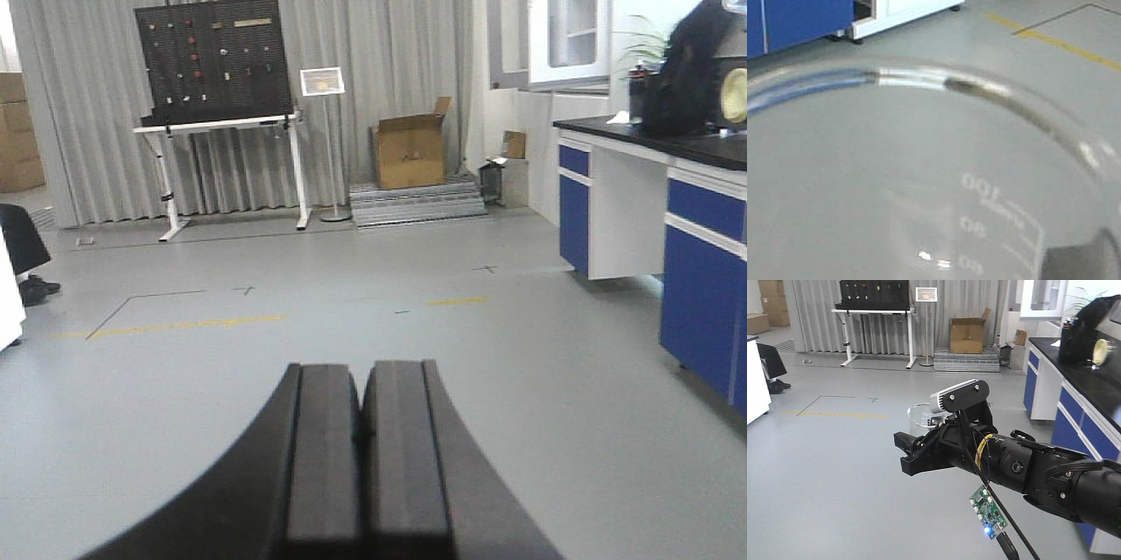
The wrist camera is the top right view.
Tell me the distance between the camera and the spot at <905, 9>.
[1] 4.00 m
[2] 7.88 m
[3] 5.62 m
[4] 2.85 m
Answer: [4]
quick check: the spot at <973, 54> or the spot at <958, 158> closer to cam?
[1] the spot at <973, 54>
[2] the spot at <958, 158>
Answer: [2]
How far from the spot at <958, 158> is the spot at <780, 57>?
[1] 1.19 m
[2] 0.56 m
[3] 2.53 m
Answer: [3]
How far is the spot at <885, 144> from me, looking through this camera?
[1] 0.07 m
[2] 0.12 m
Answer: [2]
